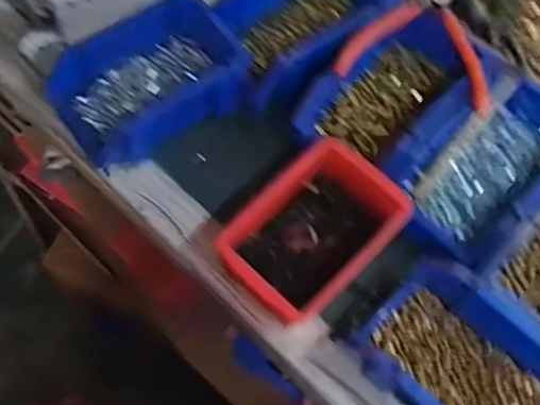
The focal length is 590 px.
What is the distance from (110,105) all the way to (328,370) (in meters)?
0.317

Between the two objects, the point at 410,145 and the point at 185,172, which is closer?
the point at 410,145

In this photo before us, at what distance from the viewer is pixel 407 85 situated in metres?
0.590

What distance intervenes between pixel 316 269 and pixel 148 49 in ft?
0.844

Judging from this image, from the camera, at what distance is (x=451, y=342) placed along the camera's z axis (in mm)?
488

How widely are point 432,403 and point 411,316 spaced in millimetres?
76

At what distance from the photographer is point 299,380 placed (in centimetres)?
50.2

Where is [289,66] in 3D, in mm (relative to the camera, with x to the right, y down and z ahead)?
(16, -121, 557)

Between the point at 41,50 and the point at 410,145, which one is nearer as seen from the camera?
the point at 410,145

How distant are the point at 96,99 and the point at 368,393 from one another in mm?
362

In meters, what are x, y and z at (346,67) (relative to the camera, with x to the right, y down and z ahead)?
(0.063, -0.114, 0.532)

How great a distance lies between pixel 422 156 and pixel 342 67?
0.335 ft

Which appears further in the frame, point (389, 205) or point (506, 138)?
point (506, 138)

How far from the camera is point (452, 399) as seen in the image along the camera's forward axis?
46.2 cm

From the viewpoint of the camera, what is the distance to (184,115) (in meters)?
0.548

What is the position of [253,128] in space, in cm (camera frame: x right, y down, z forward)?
(-1.8, -7.2, 60.0)

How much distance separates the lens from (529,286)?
1.688 feet

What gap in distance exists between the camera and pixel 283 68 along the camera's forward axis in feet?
1.836

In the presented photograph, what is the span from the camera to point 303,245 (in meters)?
0.532

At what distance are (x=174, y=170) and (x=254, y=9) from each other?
0.566ft

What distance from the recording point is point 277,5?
1.987 feet
